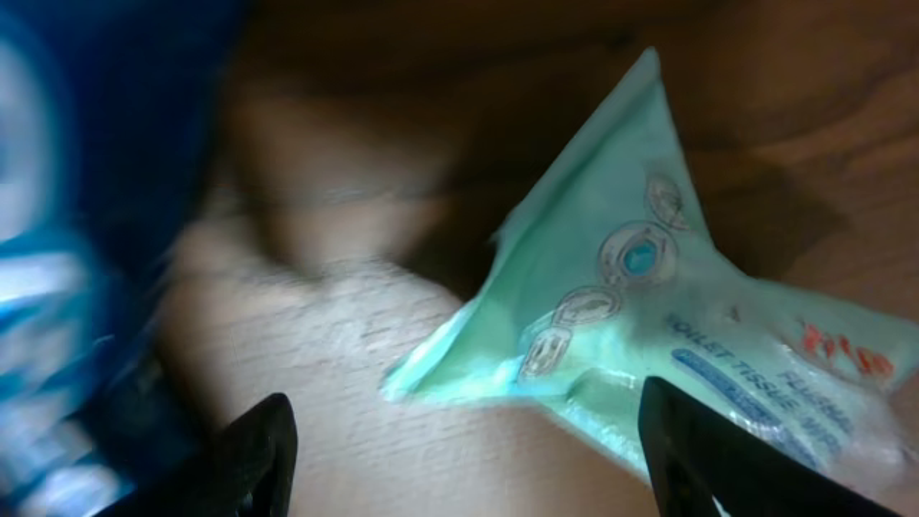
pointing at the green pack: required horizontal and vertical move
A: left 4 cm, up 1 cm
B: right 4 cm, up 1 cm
B
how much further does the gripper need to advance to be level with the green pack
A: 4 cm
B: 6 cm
A
